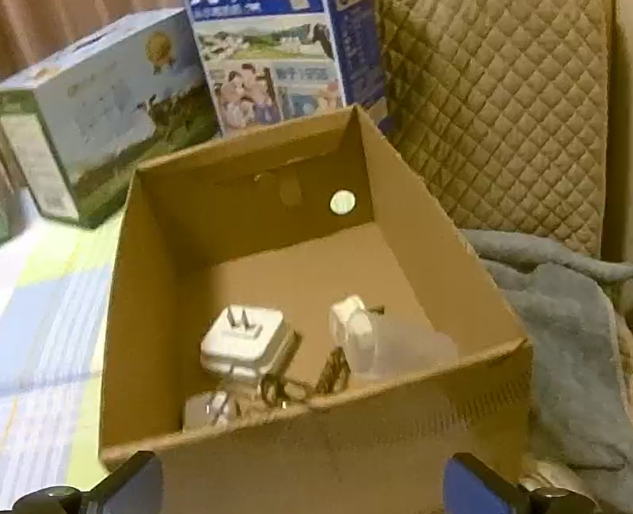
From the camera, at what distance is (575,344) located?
74.4 centimetres

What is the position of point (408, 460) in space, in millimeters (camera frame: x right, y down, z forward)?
(48, 104, 290)

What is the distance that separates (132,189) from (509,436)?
1.187 ft

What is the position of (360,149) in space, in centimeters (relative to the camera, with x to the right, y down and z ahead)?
(4.2, -10.2, 55.5)

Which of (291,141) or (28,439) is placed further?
(291,141)

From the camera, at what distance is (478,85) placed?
80.3cm

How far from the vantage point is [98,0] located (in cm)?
142.7

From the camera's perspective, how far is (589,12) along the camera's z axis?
2.453ft

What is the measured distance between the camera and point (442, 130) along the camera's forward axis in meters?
0.829

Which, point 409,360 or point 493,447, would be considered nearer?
point 493,447

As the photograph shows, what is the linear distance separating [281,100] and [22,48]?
3.709 ft

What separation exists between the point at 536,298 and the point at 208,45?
56.0cm

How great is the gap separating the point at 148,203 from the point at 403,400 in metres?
0.356

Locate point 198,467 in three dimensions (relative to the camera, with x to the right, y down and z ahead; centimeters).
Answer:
(-5.6, 9.9, 26.3)

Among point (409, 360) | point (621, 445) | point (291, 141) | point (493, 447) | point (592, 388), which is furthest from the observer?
point (592, 388)

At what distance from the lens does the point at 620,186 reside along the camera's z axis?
95.4 centimetres

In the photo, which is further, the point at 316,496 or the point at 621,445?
the point at 621,445

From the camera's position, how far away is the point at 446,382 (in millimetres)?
264

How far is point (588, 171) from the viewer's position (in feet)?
2.837

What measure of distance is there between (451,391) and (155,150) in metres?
0.620

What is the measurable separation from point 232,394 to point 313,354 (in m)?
0.072

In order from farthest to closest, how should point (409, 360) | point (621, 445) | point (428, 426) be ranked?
point (621, 445)
point (409, 360)
point (428, 426)

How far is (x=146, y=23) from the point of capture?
740 millimetres
